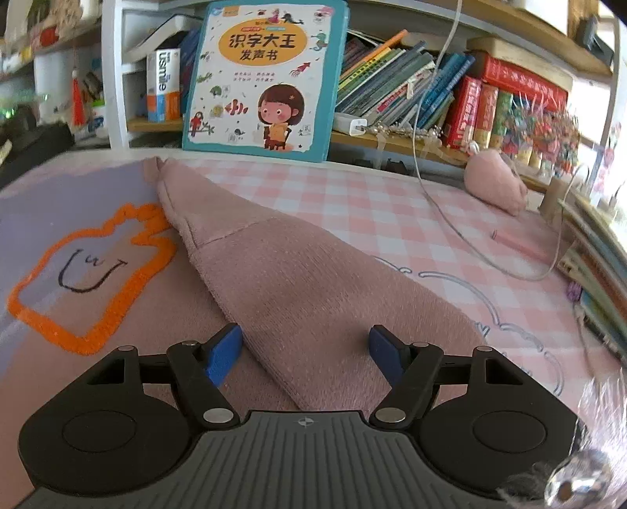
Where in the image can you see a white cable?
(451, 219)

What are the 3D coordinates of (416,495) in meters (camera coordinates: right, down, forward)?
(0.019, 0.039, 0.034)

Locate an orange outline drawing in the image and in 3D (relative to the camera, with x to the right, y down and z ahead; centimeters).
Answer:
(90,282), at (-16.0, 1.6, 17.9)

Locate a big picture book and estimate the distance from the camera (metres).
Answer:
(267, 78), 0.384 metres

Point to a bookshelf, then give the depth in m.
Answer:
[431, 90], 0.404 m

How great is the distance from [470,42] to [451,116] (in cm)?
20.6

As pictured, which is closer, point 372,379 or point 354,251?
point 372,379

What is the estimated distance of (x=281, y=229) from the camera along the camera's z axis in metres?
0.190

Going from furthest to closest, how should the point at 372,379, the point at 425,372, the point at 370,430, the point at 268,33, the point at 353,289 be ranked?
the point at 268,33
the point at 353,289
the point at 372,379
the point at 425,372
the point at 370,430

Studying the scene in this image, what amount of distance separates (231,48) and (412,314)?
467mm

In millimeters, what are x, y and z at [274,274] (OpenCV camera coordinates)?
(-17, 8, 171)

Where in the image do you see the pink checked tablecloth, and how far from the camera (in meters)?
[353,204], 0.317 meters

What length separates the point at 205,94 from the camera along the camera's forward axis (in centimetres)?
40.5

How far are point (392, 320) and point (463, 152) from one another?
415 mm

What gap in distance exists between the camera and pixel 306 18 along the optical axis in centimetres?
33.9

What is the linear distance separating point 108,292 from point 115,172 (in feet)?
0.806

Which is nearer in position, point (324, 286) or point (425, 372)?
point (425, 372)

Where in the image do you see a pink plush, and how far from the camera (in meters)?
(496, 182), 0.343 meters

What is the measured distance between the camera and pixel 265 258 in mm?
177

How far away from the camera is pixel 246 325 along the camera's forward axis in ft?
0.513

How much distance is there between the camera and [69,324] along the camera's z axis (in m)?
0.145

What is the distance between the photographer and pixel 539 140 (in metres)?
0.355

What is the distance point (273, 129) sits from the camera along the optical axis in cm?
41.0
